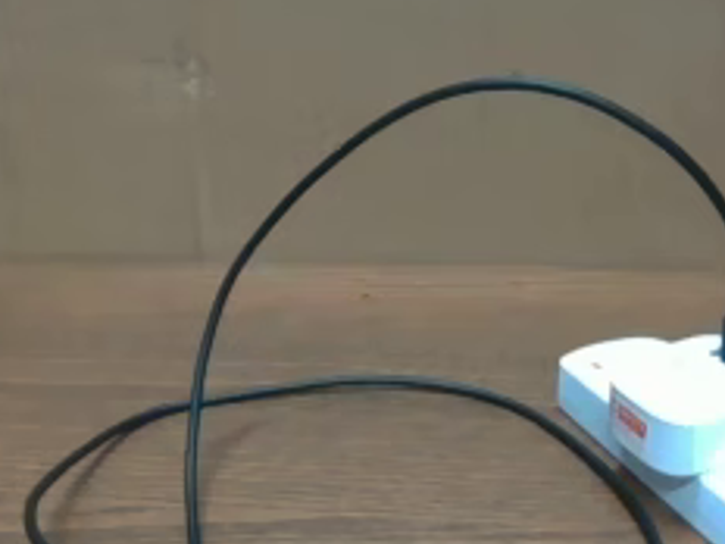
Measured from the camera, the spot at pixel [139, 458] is 0.446 m away.
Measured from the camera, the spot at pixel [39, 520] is 0.408 m away.
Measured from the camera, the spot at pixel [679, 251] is 0.618 m away.
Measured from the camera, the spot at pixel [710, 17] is 0.565 m away.
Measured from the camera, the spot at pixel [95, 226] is 0.653 m away.
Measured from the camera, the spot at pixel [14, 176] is 0.645 m away.
